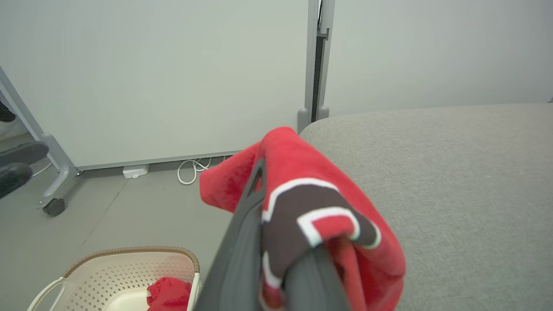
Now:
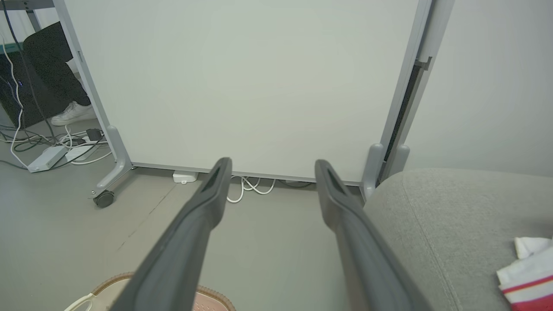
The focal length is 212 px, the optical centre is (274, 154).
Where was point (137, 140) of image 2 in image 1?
[76, 143]
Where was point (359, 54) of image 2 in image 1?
[270, 32]
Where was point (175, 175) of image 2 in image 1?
[125, 171]
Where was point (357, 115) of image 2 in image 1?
[281, 86]
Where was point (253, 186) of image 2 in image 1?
[205, 167]
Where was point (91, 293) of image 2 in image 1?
[62, 277]
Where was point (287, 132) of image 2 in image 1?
[224, 110]
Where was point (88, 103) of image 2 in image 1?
[12, 118]
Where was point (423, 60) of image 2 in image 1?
[323, 31]
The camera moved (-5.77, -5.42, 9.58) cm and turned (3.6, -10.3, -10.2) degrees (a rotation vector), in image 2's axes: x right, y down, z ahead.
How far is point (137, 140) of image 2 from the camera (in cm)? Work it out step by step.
Same point in image 1: (76, 143)
Lens distortion: too large to triangulate
Depth ≈ 80.9 cm
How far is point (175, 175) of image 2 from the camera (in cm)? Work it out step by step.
Same point in image 1: (125, 171)
Lens distortion: small
Without the rotation = (125, 171) rotated by (-3.6, 10.3, 10.2) degrees = (174, 161)
Disparity in y = 161 - 175 = -14 px
Pixels from centre = 161 - 154 = 7 px
Depth = (focal length * move down - pixels from centre * move ahead) / disparity = (212 * (-5.42) - 7 * 9.58) / (-14) = (-1149.04 - 67.06) / (-14) = -1216.1 / (-14) = 86.9 cm
